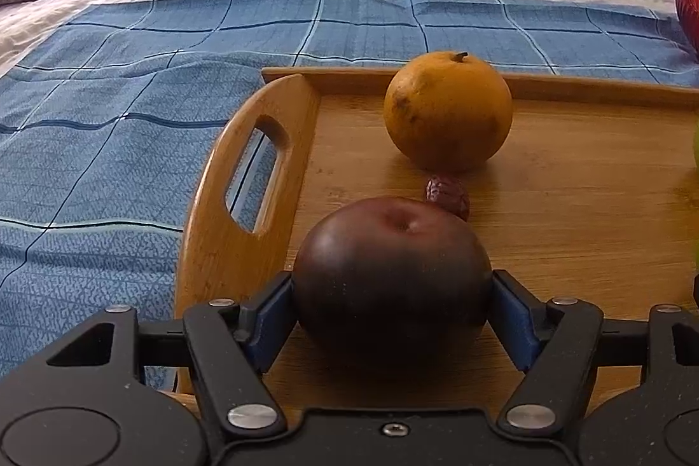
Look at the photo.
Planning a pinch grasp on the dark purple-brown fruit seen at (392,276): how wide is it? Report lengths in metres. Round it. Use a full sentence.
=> A gripper closing on the dark purple-brown fruit seen at (392,276) needs an opening of about 0.06 metres.
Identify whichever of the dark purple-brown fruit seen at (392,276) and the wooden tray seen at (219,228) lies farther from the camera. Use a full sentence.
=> In terms of distance to the camera, between the dark purple-brown fruit seen at (392,276) and the wooden tray seen at (219,228) the larger belongs to the wooden tray.
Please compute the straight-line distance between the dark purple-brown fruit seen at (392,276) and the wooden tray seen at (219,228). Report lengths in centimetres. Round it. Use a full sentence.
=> Between the dark purple-brown fruit seen at (392,276) and the wooden tray seen at (219,228), the distance is 8 centimetres.
